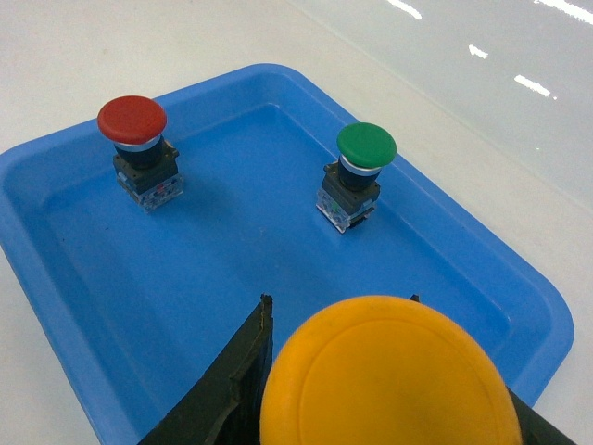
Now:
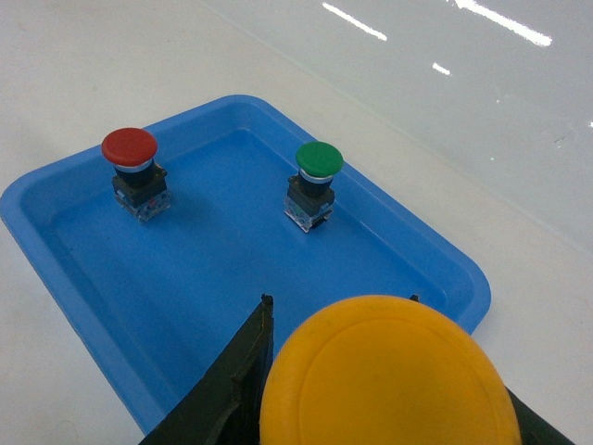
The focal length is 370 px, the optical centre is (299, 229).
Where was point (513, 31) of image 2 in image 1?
out of view
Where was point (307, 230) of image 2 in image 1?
[343, 230]
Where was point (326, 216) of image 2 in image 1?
[367, 214]
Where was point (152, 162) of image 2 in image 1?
[160, 140]
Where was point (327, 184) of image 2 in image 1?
[373, 178]
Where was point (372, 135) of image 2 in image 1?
[421, 119]
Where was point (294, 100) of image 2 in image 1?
[331, 74]
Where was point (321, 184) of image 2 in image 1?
[365, 176]
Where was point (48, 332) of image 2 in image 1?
[27, 342]
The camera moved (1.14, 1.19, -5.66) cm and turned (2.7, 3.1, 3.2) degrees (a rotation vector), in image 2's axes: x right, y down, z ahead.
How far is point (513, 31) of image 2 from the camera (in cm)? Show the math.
Same point in image 1: out of view, so can't triangulate
Depth by eye ≈ 38.4 cm
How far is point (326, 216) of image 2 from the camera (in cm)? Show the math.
Same point in image 1: (367, 214)
Lens distortion: small
Without the rotation = (367, 214) rotated by (-2.7, -3.1, -3.2) degrees = (346, 228)
Shift in x = 346 − 326 = 20 px
Pixels from centre = 346 − 299 = 47 px
Depth = (focal length × move right − pixels from centre × move ahead) ÷ shift = (370 × 1.14 − 47 × (-5.66)) ÷ 20 = (421.8 − (-266.02)) ÷ 20 = 687.82 ÷ 20 = 34.4 cm
